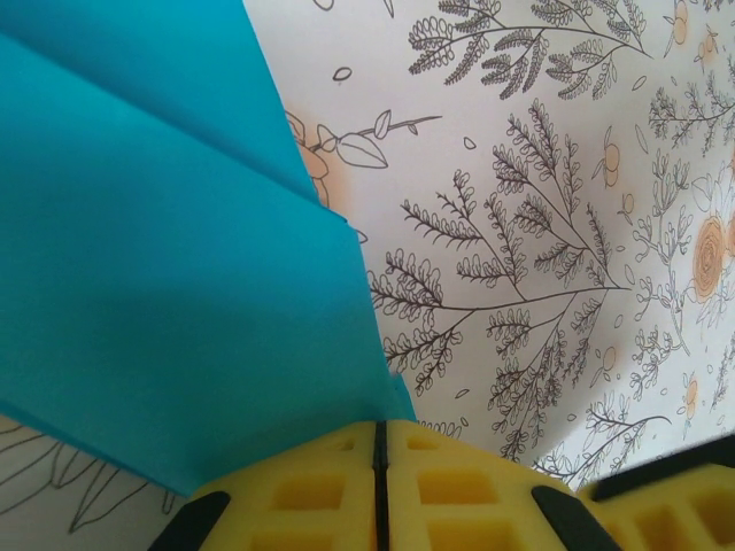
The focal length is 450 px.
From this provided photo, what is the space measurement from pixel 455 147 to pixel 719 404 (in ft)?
0.807

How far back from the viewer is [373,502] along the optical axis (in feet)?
0.202

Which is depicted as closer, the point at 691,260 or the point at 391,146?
the point at 391,146

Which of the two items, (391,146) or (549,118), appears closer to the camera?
(391,146)

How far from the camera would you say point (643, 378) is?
7.05 inches

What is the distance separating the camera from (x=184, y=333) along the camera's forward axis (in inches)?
2.60

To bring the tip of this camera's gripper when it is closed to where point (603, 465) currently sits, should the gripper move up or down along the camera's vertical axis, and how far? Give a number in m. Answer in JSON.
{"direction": "down", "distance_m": 0.036}

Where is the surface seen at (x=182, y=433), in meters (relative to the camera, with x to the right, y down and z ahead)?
(-0.029, 0.024, 0.068)

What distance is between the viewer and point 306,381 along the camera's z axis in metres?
0.080

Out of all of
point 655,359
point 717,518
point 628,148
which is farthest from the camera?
point 655,359

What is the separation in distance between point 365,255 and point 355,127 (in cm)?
2.4

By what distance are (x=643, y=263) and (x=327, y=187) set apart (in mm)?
139

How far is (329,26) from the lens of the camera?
0.079m

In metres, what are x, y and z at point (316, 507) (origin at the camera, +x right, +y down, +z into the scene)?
(-0.009, 0.037, 0.070)

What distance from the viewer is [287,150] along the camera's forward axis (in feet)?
0.240

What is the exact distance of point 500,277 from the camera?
11.6 centimetres

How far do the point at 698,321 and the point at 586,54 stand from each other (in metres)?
0.152

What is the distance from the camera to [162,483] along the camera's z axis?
0.069 metres

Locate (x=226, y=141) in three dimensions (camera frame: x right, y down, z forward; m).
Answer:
(-0.022, -0.020, 0.067)

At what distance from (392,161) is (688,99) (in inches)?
6.11

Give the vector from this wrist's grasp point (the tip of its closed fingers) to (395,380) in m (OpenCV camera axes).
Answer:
(0.003, -0.012, 0.004)

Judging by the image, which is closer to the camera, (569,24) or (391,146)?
(391,146)

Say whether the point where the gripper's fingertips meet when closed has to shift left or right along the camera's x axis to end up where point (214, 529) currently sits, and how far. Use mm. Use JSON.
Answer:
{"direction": "left", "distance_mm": 21}

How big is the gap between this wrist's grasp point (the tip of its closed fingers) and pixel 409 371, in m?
0.016

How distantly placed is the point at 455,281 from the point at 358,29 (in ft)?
0.187

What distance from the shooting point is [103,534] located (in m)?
0.066

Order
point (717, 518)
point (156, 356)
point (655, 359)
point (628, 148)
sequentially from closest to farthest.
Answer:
1. point (156, 356)
2. point (717, 518)
3. point (628, 148)
4. point (655, 359)
